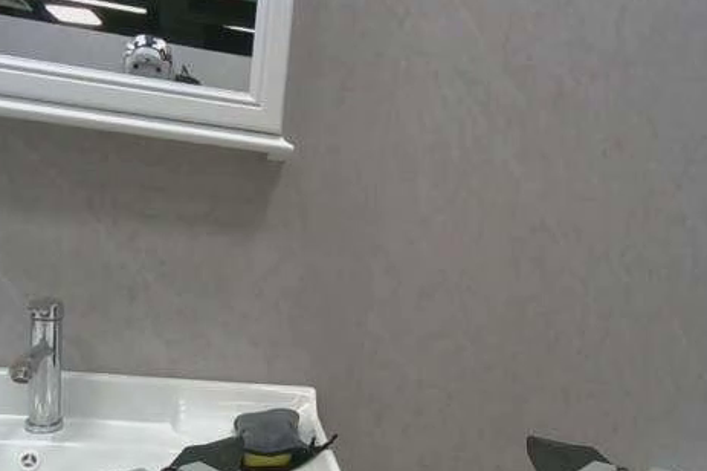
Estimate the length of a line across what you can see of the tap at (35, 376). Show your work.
Physical size ≈ 19.6 cm
Edge pixels: (35, 432), (37, 299)
Size in the image = √((37 − 35)² + (432 − 299)²) = 133 px
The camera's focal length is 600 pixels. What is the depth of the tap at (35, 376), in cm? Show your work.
Distance = focal length × physical size ÷ size in the image = 600 × 19.6 ÷ 133 = 88.4 cm
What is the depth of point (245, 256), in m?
0.95
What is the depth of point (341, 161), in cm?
96.3
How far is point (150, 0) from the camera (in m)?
0.80
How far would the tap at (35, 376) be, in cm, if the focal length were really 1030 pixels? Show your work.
Distance = focal length × physical size ÷ size in the image = 1030 × 19.6 ÷ 133 = 151.8 cm
